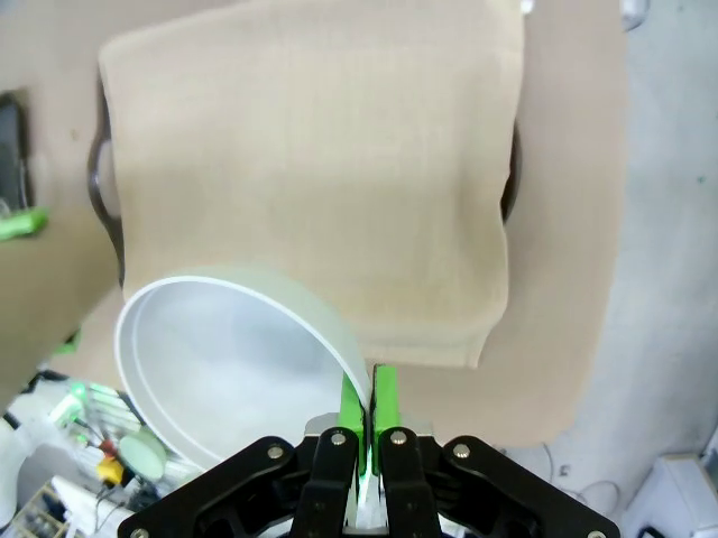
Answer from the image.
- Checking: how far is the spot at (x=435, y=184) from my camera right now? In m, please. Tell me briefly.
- Estimated at 0.334 metres.
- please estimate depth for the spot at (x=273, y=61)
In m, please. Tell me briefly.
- The spot at (x=273, y=61) sits about 0.317 metres away.
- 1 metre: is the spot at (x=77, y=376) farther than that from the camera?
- No.
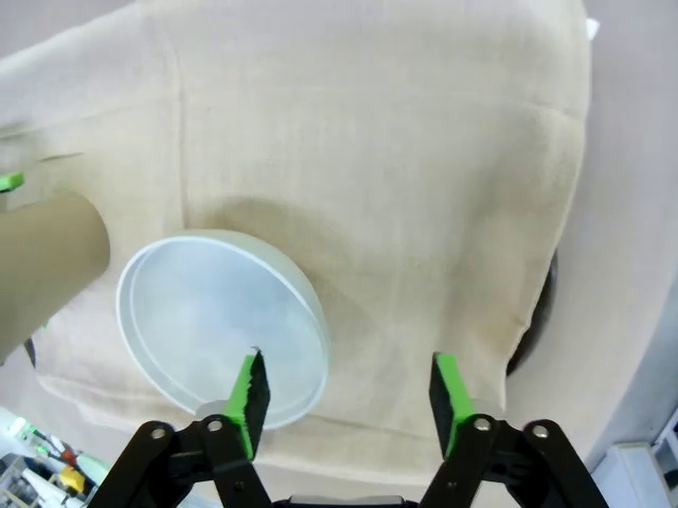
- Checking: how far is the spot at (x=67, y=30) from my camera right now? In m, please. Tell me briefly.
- Estimated at 0.170 metres.
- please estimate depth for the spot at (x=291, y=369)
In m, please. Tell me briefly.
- The spot at (x=291, y=369) sits about 0.196 metres away.
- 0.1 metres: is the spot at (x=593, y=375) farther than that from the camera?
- Yes.
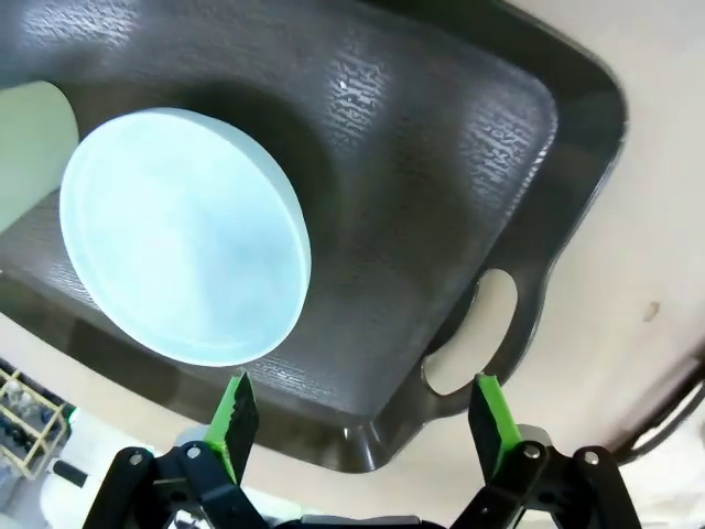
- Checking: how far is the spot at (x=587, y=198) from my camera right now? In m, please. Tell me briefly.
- Estimated at 0.138 metres.
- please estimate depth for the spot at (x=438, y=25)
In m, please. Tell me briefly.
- The spot at (x=438, y=25) sits about 0.131 metres away.
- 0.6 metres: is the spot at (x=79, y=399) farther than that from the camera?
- No.
